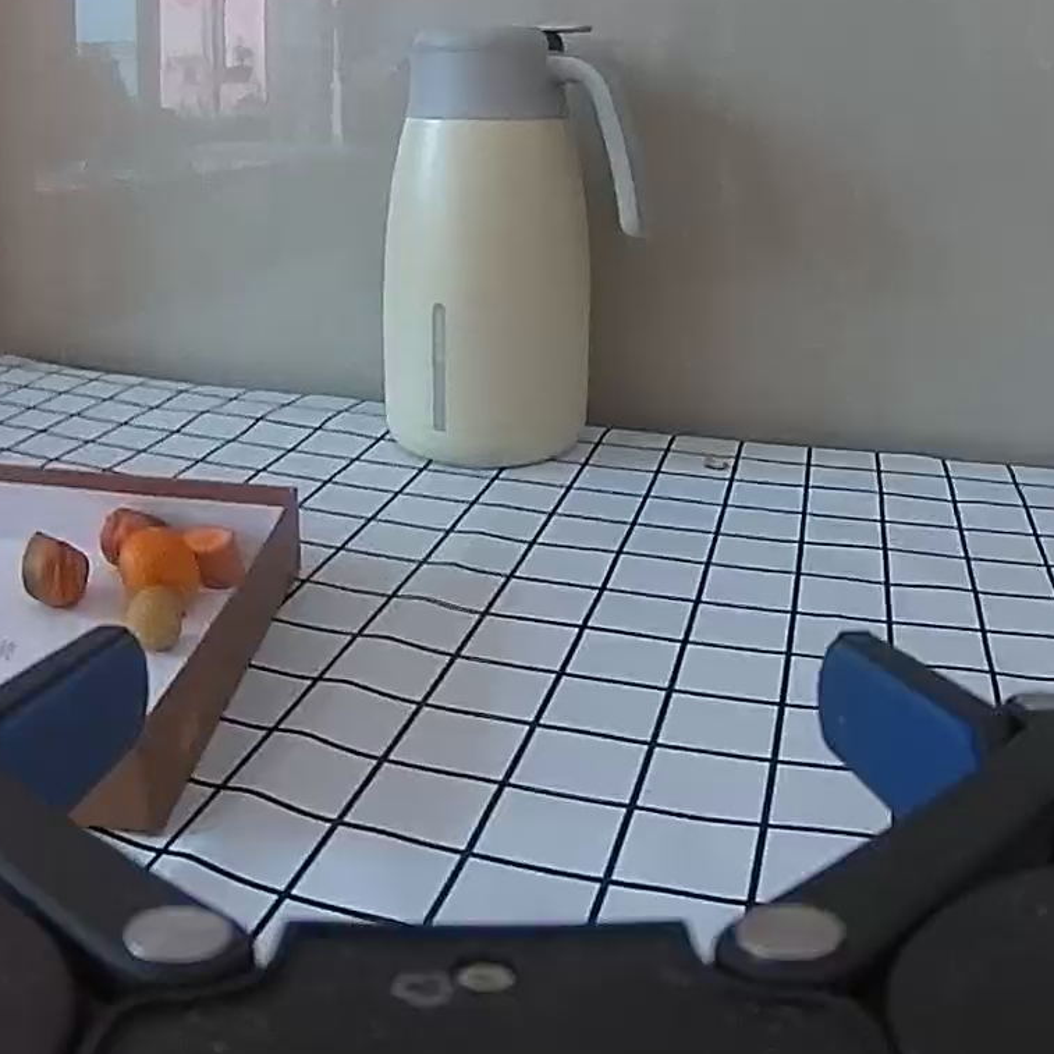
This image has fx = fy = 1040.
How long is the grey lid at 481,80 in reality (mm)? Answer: 86
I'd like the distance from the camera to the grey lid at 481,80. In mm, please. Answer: 605
